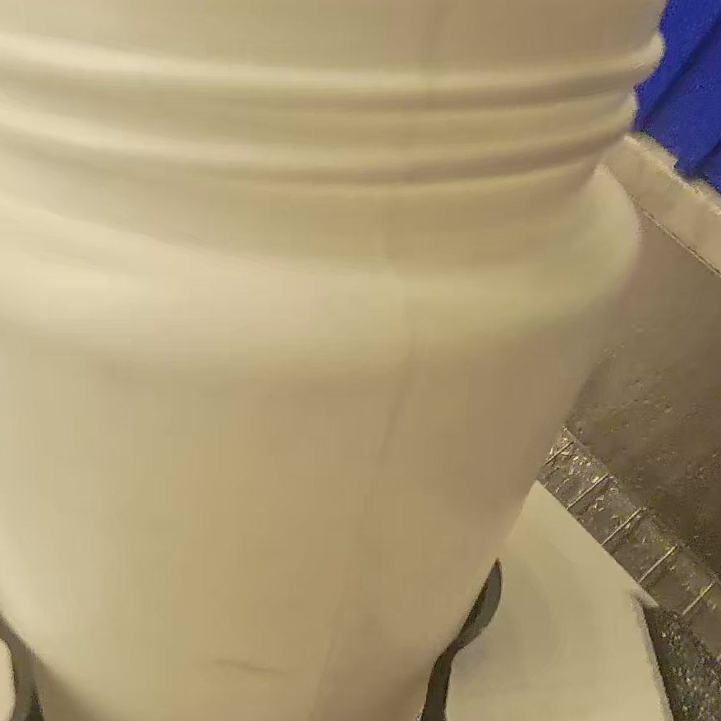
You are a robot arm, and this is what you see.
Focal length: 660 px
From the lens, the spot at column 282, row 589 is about 2.1 inches away.
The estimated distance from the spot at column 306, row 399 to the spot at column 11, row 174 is 0.9 inches.
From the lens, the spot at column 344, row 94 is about 1.6 inches away.
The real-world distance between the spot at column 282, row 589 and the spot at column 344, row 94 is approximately 1.4 inches.
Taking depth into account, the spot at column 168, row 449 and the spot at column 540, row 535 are 2.9 inches apart.
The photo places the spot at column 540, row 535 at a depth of 4.1 inches.
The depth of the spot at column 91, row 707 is 2.5 inches.
